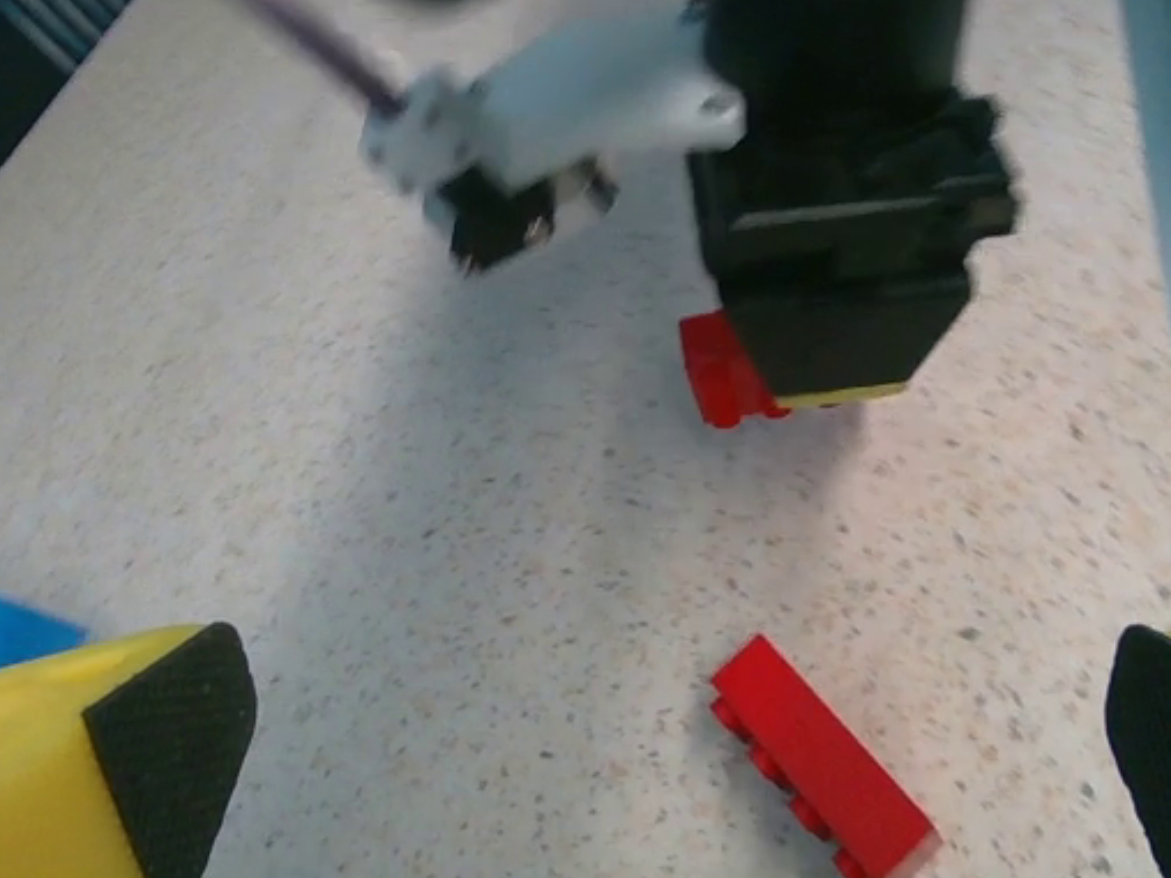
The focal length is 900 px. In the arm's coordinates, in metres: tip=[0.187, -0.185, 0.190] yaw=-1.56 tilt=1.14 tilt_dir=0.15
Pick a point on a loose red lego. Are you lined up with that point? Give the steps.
Loose red lego: at (826, 761)
Spot straight below the gripper: (873, 870)
Gap right in the image: about -0.009 m
Gap up in the image: about 0.024 m
Image right, in the arm's axes = (cos(yaw), sin(yaw)) = (cos(-1.56), sin(-1.56)) = (0.011, -1.000)
Image up, in the arm's axes = (-sin(yaw), cos(yaw)) = (1.000, 0.011)
Move = gap right * image right + gap up * image up = -0.009 * (0.011, -1.000) + 0.024 * (1.000, 0.011) = (0.024, 0.009) m
Target = tip + move = (0.187, -0.185) + (0.024, 0.009) = (0.211, -0.176) m
Length of the move = sqrt(0.024^2 + 0.009^2) = 0.026 m
Lined up (within 0.02 m)? 0.026 >= 0.02, so no
